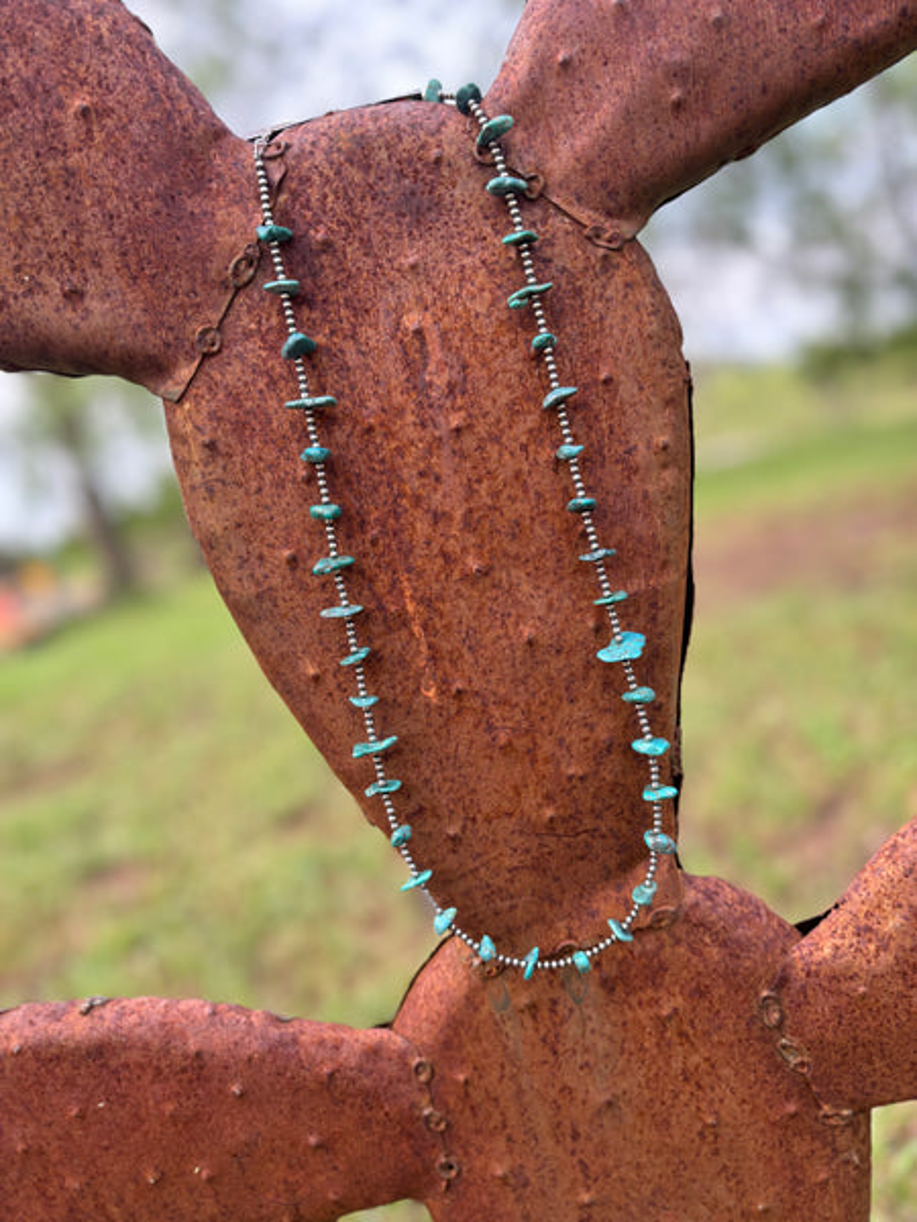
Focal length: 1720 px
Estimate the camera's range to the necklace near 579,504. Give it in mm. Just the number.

576

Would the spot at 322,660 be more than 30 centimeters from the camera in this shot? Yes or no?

Yes.

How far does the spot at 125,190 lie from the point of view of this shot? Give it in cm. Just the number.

56.6

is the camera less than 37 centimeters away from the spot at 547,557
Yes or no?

No.

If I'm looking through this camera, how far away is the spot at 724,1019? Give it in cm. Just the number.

60.9

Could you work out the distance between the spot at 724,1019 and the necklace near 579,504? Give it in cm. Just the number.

19.1

